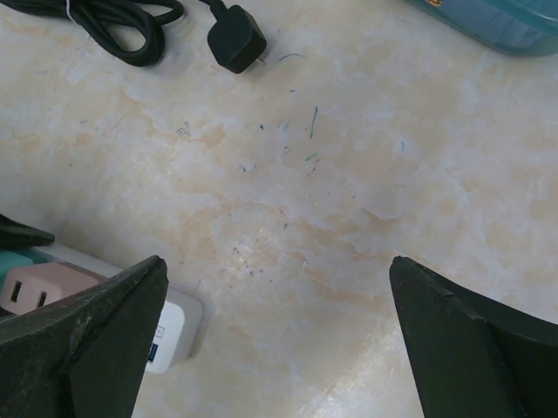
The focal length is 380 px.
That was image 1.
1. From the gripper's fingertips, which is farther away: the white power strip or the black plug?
black plug
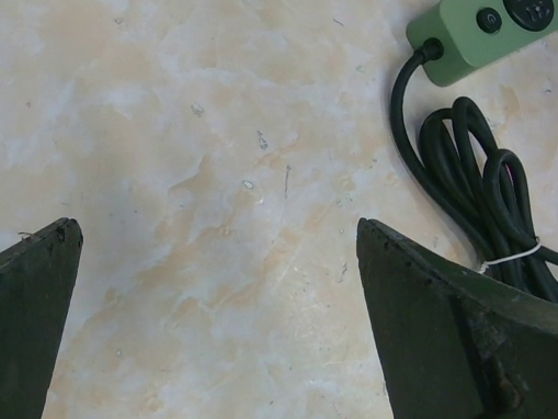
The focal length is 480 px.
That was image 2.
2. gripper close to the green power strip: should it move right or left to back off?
left
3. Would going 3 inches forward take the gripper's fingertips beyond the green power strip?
No
